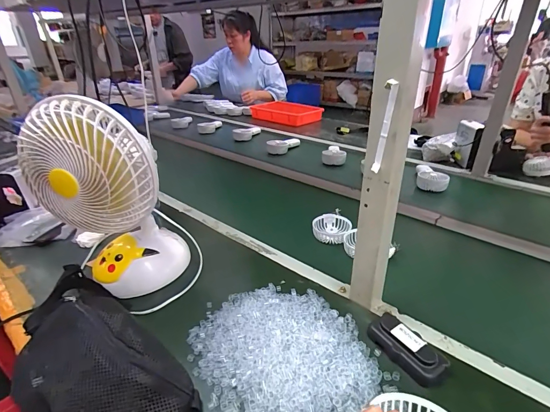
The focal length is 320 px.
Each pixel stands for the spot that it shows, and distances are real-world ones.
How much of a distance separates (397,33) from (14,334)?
0.730m

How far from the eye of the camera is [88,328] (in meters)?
0.425

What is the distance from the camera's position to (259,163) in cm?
117.3

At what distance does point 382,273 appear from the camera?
0.512 metres

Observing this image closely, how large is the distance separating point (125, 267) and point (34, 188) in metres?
0.188

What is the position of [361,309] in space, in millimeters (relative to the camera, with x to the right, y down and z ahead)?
(139, 166, 520)

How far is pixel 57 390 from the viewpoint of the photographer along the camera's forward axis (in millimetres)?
383

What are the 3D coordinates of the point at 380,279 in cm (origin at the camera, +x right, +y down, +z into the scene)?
(16.9, 11.7, 51.8)

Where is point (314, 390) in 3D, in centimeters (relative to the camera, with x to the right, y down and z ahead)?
(4.8, 22.4, 39.4)

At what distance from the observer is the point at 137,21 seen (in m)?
1.749

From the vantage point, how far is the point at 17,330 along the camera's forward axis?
0.536 m

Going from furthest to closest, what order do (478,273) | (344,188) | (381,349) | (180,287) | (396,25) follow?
(344,188)
(478,273)
(180,287)
(381,349)
(396,25)

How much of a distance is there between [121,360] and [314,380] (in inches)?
9.25

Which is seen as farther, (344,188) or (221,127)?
(221,127)

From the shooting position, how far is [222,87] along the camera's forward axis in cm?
226.9

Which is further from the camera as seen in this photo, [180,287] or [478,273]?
[478,273]

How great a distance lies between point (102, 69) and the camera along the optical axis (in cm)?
230.5

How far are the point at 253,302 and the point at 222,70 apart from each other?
1.906 m

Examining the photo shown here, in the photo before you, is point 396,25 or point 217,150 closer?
point 396,25

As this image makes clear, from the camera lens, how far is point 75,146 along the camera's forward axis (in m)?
0.434

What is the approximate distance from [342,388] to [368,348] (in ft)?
0.264

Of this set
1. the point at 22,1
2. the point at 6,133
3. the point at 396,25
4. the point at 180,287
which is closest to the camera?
the point at 396,25

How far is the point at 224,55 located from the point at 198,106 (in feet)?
1.183
